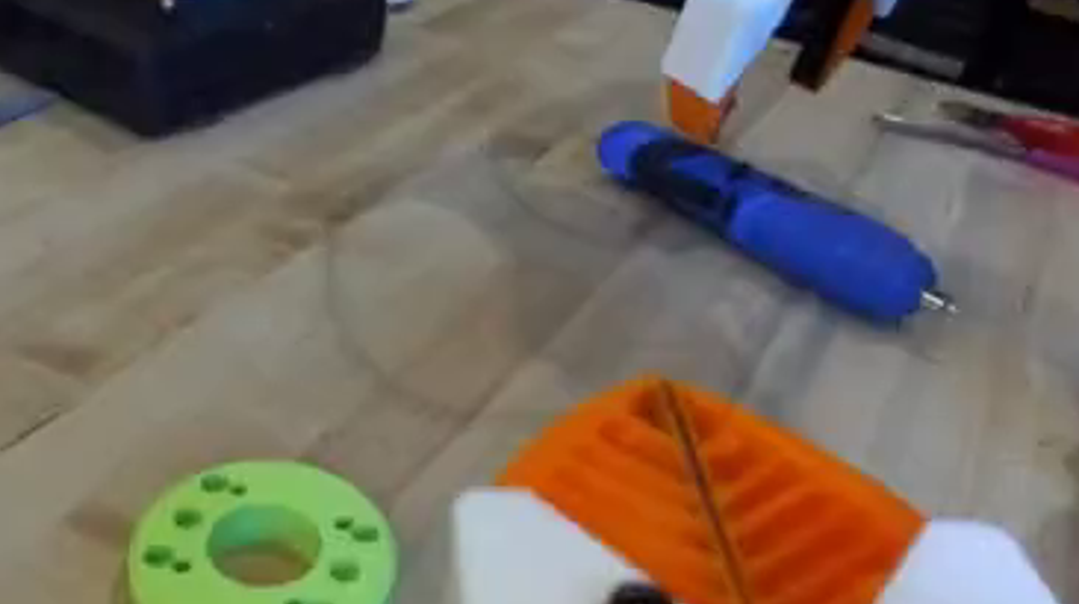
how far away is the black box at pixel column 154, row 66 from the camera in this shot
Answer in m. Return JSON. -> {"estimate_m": 0.614}
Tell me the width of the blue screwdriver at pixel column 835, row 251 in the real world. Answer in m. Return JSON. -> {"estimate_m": 0.043}
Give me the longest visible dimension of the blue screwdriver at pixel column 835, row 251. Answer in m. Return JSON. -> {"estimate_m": 0.216}
